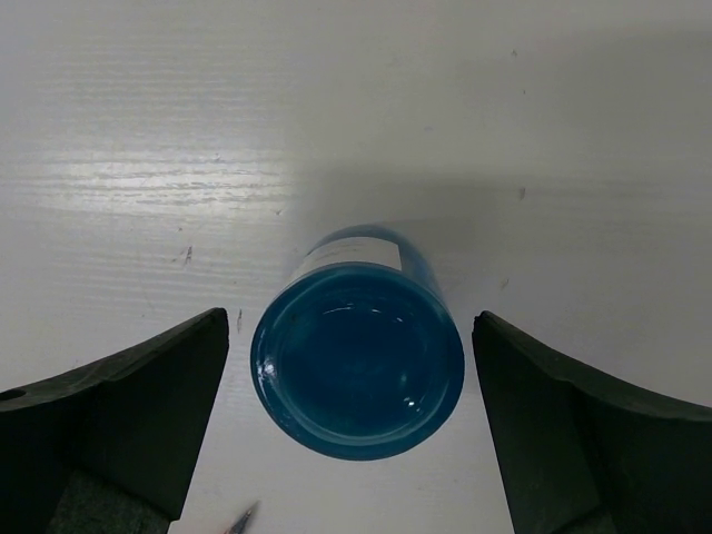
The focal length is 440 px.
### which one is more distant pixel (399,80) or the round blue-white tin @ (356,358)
pixel (399,80)

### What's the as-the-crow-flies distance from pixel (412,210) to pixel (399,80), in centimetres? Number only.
5.2

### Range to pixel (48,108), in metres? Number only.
0.179

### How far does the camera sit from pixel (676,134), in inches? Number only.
6.9

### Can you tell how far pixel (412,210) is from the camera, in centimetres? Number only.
18.5

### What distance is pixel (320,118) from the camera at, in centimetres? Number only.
17.7

